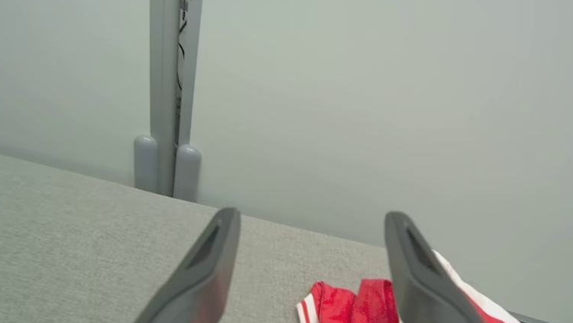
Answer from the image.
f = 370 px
[INFO] distance from camera to point (94,247): 29.1 cm
[INFO] range to point (20,256): 26.7 cm
[INFO] farther one between point (137,173) and point (397,26): Point (137,173)
[INFO] point (452,107) depth estimate: 53.1 cm
[INFO] point (519,8) depth value: 44.9 cm
